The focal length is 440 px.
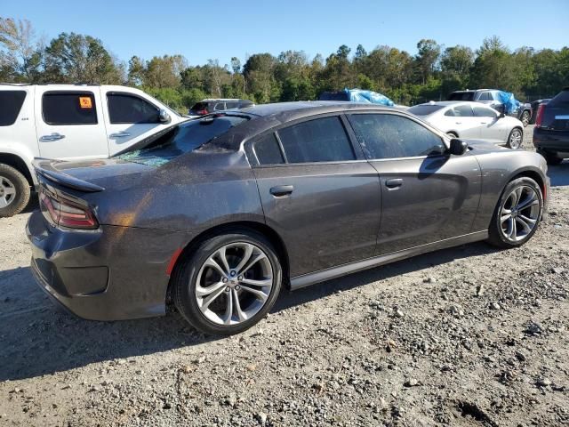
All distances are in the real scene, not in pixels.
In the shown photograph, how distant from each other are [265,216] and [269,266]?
37 cm

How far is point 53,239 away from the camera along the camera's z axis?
106 inches

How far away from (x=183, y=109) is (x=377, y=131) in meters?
43.0

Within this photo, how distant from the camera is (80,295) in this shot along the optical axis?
265cm

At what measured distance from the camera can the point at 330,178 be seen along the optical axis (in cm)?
329

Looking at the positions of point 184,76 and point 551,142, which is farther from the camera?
point 184,76

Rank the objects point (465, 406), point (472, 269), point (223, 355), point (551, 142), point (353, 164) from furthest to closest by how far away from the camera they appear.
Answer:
point (551, 142)
point (472, 269)
point (353, 164)
point (223, 355)
point (465, 406)

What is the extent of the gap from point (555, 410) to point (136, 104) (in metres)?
6.91

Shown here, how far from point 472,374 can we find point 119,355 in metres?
2.20

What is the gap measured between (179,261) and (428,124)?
2581mm

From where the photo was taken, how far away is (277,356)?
9.28 ft

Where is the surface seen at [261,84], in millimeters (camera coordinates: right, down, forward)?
(-3021, -17239, 59000)

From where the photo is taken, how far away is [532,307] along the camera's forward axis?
3369mm

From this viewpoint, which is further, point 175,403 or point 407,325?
point 407,325

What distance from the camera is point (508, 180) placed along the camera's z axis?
14.3ft

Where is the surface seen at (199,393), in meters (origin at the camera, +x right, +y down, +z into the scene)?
(-0.48, 1.01, 2.48)

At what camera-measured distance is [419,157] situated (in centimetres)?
385

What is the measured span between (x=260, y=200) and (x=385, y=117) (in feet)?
4.98

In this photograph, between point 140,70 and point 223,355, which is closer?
point 223,355

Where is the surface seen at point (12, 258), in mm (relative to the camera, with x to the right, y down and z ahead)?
(-2818, 466, 4594)

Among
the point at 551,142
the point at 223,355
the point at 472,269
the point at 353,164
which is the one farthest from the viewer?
the point at 551,142

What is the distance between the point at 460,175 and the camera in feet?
13.0

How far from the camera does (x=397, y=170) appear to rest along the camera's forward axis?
362 centimetres
